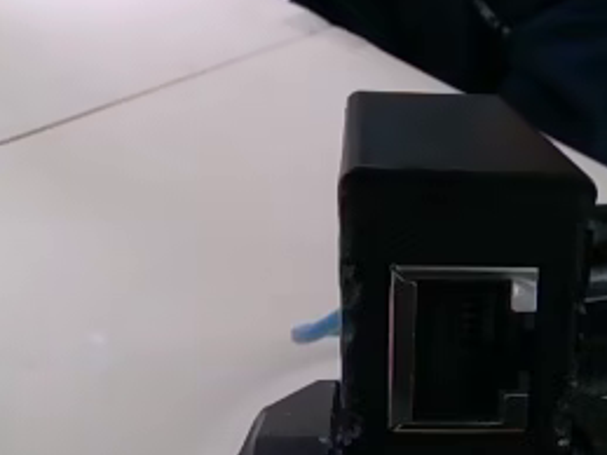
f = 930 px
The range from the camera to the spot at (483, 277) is 7.8 centimetres.
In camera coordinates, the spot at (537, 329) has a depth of 7.8 centimetres.
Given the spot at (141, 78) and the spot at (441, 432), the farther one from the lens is the spot at (141, 78).
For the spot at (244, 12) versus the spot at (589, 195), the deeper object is the spot at (244, 12).
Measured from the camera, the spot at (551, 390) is 7.8 centimetres away.
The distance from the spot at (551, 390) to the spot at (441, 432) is 1.0 centimetres.
